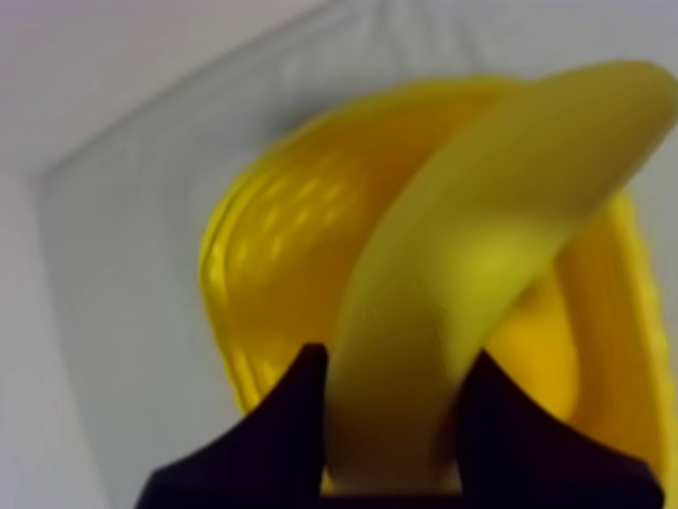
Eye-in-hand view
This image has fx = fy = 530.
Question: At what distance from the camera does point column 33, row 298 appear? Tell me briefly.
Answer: The z-distance from the camera to point column 33, row 298 is 495 mm.

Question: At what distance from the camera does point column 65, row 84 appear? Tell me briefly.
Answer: The z-distance from the camera to point column 65, row 84 is 366 mm.

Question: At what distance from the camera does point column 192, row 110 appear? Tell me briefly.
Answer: The z-distance from the camera to point column 192, row 110 is 382 mm.

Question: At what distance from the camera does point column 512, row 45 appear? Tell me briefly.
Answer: The z-distance from the camera to point column 512, row 45 is 288 mm.

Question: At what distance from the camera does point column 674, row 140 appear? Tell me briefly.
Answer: The z-distance from the camera to point column 674, row 140 is 246 mm.

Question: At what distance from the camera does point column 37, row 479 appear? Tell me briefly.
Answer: The z-distance from the camera to point column 37, row 479 is 445 mm.

